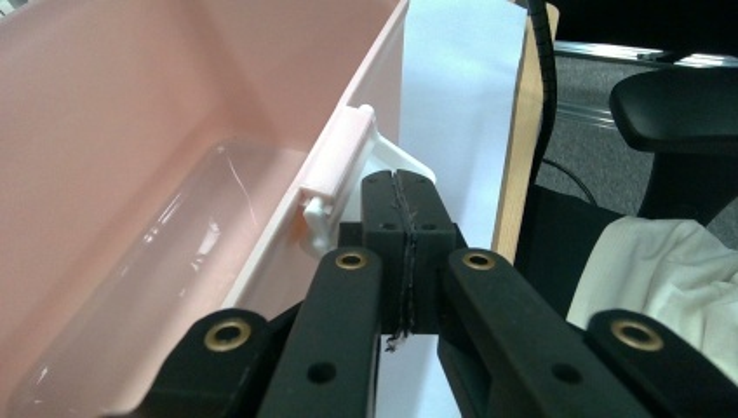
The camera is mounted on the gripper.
Question: Which is at less depth: the surface at x=585, y=235 or the surface at x=148, y=368? Return JSON.
Answer: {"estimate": "surface at x=148, y=368"}

Question: How far does the camera sit from the surface at x=218, y=286 in centimeters? Return JSON.
Answer: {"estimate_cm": 22.0}

Question: Who's farther from the camera here, the surface at x=23, y=63 or the surface at x=483, y=260? Return JSON.
Answer: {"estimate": "surface at x=23, y=63"}

